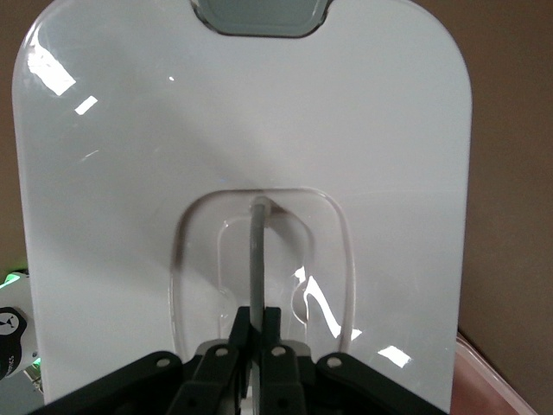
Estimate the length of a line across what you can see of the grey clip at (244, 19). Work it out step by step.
Physical span ≈ 6.4 cm
Opposite edges: (200, 19), (324, 19)
Apparent span = 324 - 200 = 124 px
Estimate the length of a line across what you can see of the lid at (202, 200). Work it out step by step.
Physical span ≈ 23.8 cm
Opposite edges: (21, 196), (465, 206)
Apparent span = √((465 - 21)² + (206 - 196)²) = 444 px
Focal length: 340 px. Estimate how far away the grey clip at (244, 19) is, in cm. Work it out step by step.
Distance = focal length × physical span / apparent span = 340 × 6.4 / 124 = 17.5 cm
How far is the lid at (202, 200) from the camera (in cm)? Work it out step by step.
Distance = focal length × physical span / apparent span = 340 × 23.8 / 444 = 18.2 cm
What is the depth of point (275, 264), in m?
0.200
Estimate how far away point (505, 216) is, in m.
0.441
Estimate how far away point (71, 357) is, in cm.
18.5
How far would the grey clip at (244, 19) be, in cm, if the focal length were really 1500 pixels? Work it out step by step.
Distance = focal length × physical span / apparent span = 1500 × 6.4 / 124 = 77.4 cm
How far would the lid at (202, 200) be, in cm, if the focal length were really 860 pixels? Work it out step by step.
Distance = focal length × physical span / apparent span = 860 × 23.8 / 444 = 46.1 cm
